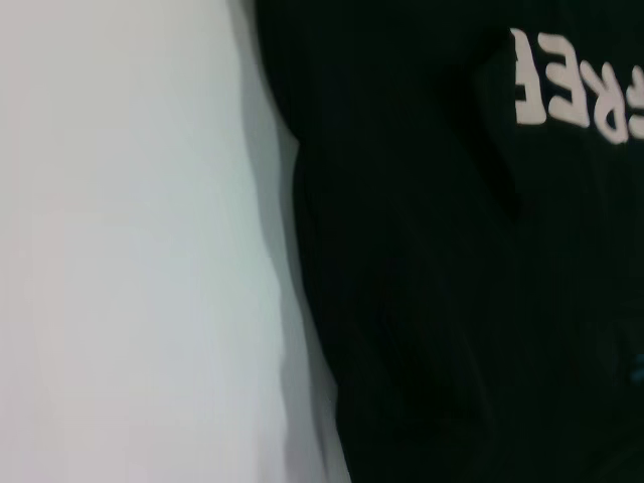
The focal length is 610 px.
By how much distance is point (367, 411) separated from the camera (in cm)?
22.6

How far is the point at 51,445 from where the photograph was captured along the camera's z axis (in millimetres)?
174

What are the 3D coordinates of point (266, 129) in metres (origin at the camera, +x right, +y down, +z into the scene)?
(-0.019, -0.045, 0.237)

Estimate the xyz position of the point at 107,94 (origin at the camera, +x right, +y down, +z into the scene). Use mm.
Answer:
(-69, -50, 206)

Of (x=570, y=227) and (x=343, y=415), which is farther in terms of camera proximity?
(x=570, y=227)

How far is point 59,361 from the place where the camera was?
180mm

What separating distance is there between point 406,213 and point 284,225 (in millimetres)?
51

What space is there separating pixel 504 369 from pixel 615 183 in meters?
0.149

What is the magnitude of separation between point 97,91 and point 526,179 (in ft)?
0.653

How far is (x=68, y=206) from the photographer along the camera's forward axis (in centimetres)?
19.3

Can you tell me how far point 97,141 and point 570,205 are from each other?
0.233m

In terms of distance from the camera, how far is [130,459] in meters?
0.184

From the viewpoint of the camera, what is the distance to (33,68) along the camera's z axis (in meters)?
0.194

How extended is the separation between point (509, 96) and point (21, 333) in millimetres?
240

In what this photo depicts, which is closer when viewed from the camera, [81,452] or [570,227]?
[81,452]

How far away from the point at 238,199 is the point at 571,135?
20.3 centimetres

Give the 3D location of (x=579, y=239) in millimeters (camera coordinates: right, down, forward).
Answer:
(134, -2, 314)

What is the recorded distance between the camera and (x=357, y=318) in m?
0.228

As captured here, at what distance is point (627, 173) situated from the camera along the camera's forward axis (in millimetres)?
359

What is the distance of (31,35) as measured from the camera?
19.6cm
